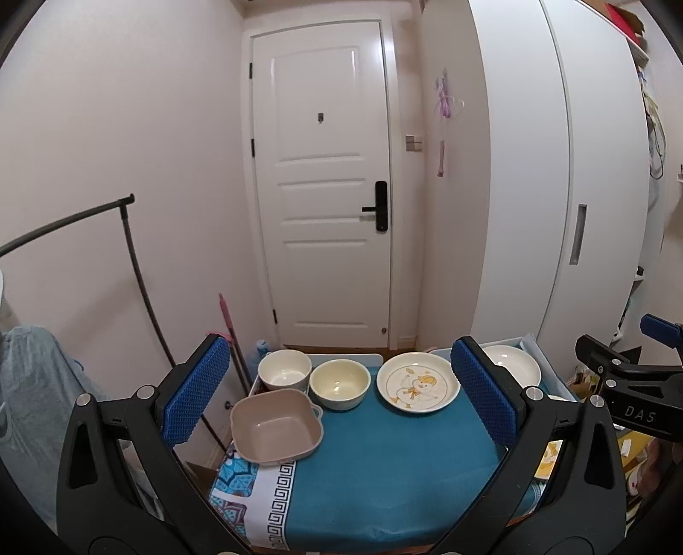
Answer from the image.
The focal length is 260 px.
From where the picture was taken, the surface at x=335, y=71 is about 103.1cm away.
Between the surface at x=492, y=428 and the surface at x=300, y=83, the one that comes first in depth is the surface at x=492, y=428.
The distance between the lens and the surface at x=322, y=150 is 115.2cm.
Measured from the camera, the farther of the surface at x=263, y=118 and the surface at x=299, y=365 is the surface at x=263, y=118.
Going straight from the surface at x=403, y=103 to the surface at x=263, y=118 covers 69.0cm.
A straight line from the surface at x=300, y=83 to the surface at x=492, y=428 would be 140.1cm long.
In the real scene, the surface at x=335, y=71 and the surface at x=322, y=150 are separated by 43.7cm, point to point.
